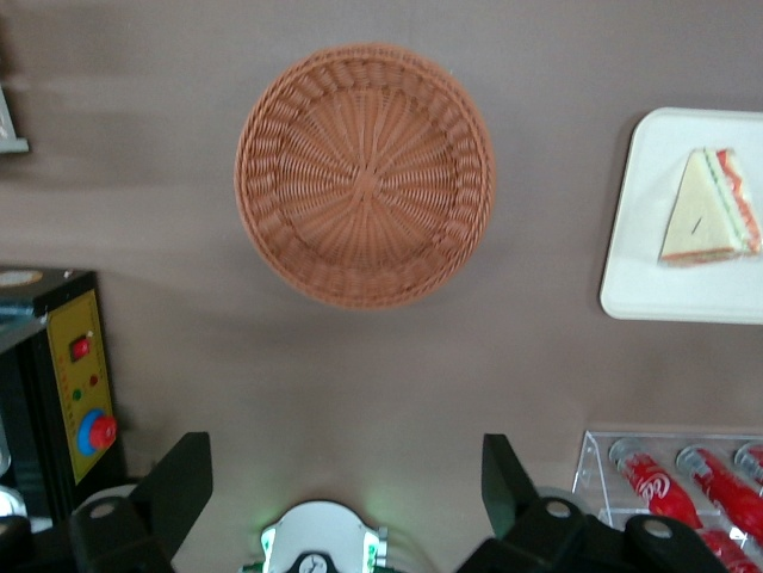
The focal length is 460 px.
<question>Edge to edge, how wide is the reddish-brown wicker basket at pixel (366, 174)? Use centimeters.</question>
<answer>29.1 centimeters</answer>
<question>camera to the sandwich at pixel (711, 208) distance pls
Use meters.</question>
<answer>0.524 meters</answer>
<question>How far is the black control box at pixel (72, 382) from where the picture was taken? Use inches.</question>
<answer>21.7 inches</answer>
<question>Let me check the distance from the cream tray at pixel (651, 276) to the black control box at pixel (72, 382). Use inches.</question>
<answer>29.4 inches</answer>
